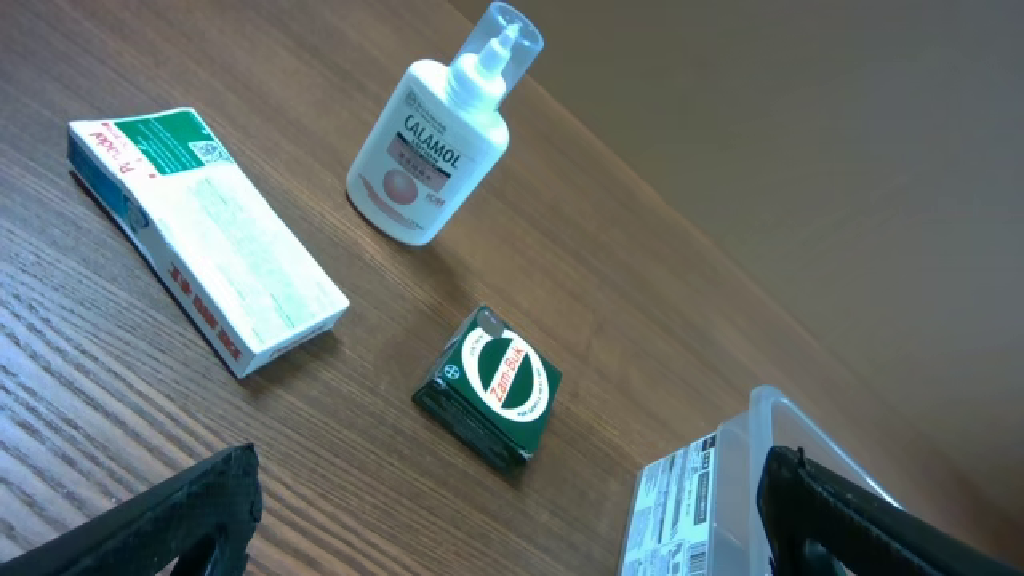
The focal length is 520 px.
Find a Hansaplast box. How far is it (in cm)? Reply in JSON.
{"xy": [488, 391], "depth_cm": 25.2}
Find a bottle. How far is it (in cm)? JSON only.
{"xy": [436, 144], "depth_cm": 26.0}
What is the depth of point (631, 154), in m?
0.60
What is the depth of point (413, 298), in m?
0.29
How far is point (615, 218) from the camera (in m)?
0.51
